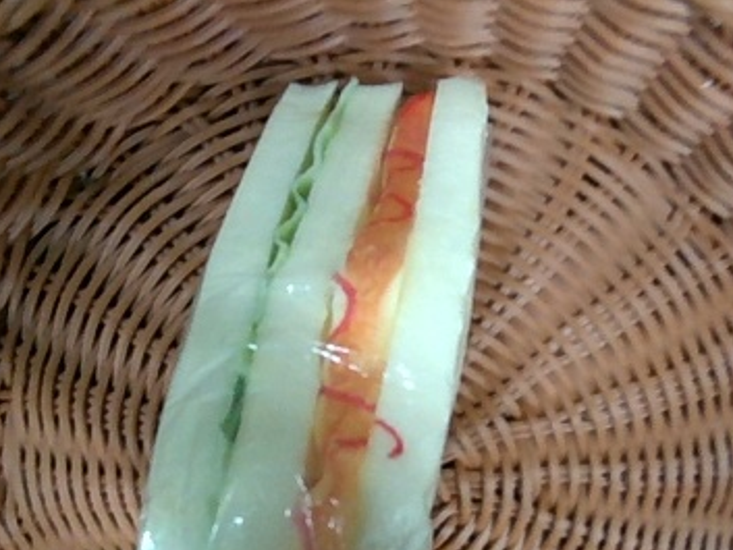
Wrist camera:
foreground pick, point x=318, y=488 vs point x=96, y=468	point x=318, y=488
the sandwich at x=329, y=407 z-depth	14 centimeters
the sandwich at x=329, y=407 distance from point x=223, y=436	2 centimeters
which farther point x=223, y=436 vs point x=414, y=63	point x=414, y=63
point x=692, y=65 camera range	17 centimeters
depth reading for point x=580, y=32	18 centimeters
